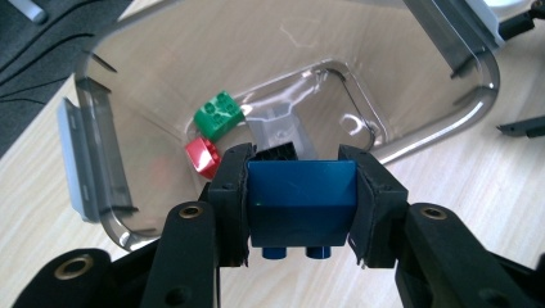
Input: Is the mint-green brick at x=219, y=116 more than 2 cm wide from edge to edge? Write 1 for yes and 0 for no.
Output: 1
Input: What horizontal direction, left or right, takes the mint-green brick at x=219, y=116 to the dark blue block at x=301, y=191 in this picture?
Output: right
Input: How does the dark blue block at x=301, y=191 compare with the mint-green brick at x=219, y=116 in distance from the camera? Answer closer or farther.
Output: closer
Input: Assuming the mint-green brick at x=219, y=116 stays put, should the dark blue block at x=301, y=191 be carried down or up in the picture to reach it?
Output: up
